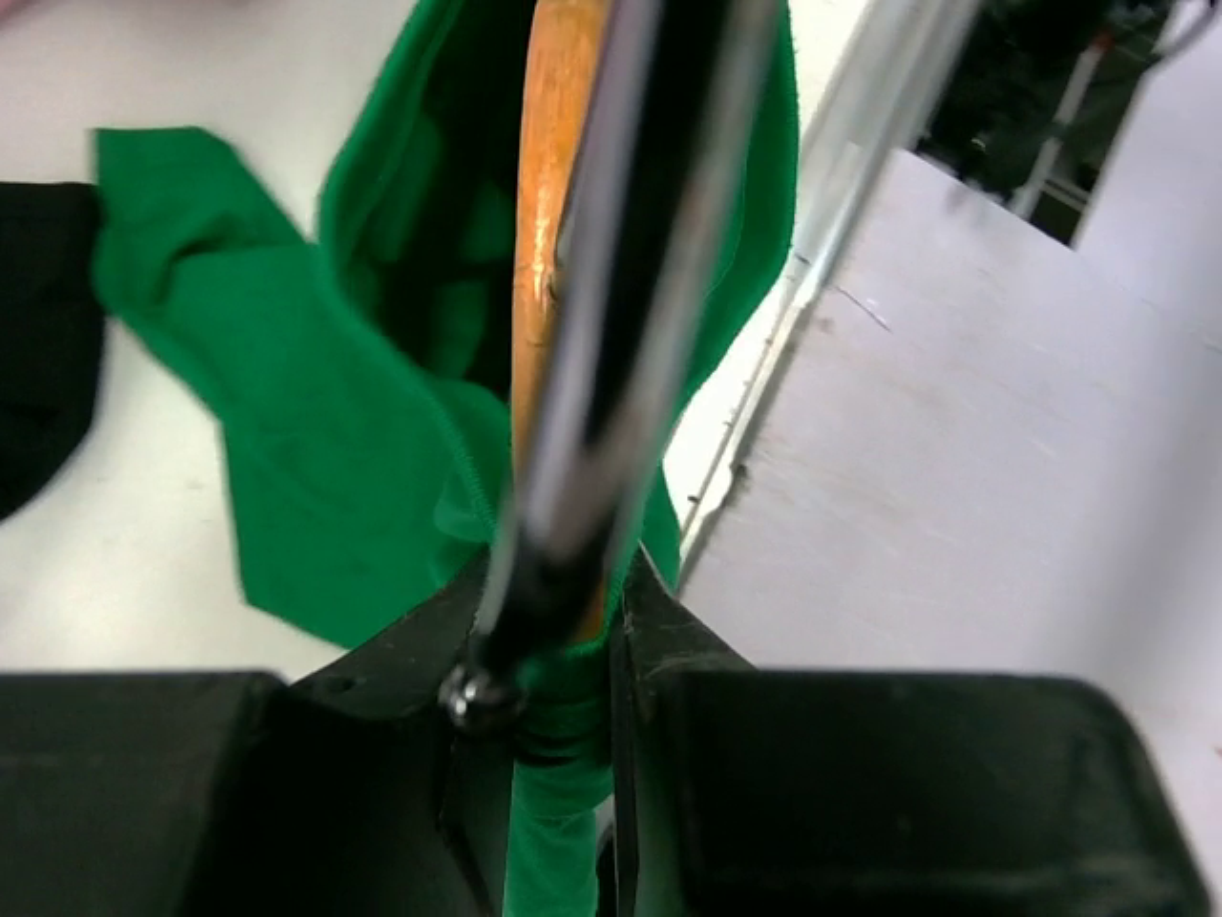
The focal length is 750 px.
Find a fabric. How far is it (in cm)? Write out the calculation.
Pixel: (48, 220)
Edge pixels: (51, 186), (51, 478)
Size in pixels = 478 − 186 = 292 px
Real size ≈ 14.0 cm
Depth = focal length × real size / size in pixels = 750 × 14.0 / 292 = 36.0 cm
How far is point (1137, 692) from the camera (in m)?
0.430
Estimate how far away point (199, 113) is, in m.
0.379
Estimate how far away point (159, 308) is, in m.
0.361
